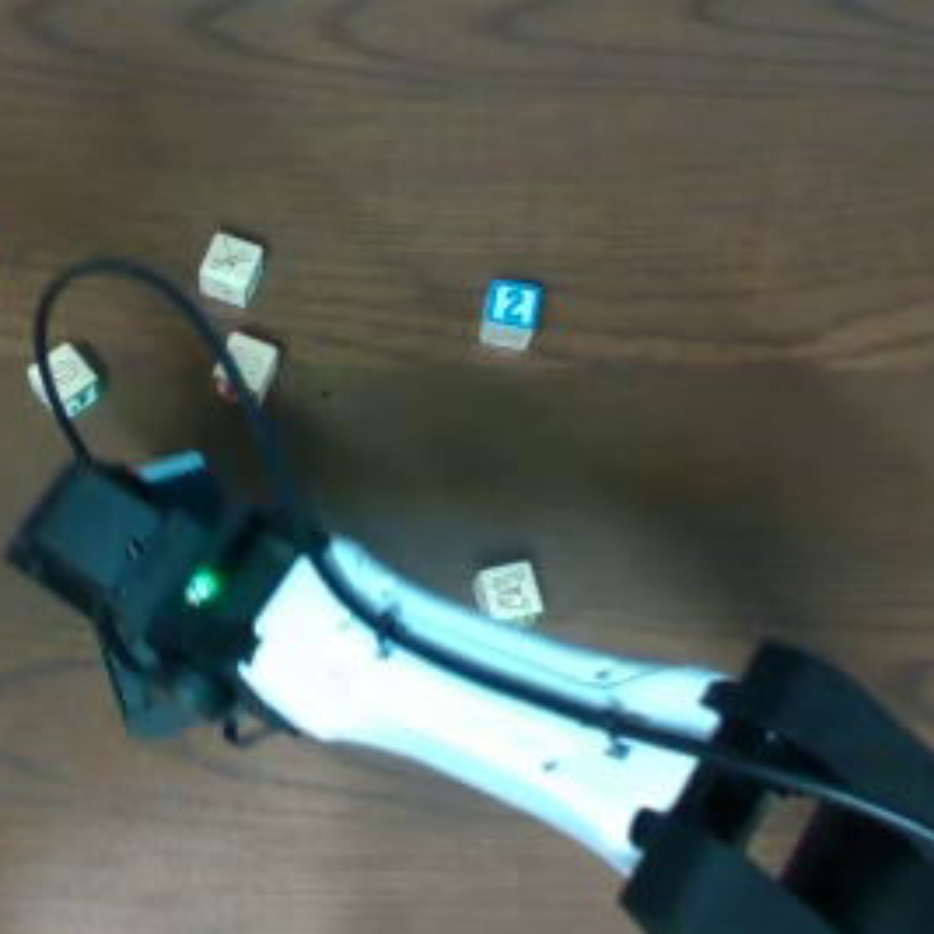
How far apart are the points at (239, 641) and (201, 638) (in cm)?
1.8
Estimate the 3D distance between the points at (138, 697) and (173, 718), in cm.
2.0
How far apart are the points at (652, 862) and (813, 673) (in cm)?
7.1
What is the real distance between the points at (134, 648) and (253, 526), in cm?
18.1
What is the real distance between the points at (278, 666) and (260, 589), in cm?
3.7
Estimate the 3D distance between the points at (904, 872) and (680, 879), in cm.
8.2
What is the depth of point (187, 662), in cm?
59.1
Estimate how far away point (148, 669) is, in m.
0.77
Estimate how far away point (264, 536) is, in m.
0.61
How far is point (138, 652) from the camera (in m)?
0.77
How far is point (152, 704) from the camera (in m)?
0.77
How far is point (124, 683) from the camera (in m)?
0.77
